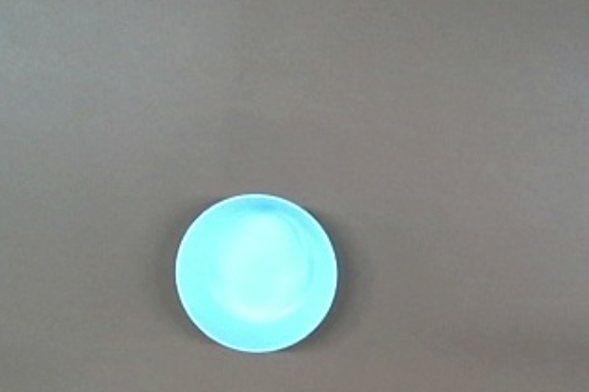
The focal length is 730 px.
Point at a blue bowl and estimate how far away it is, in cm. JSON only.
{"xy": [257, 273], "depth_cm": 57.1}
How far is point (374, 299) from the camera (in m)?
0.589
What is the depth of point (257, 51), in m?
0.552
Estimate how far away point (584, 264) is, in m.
0.594
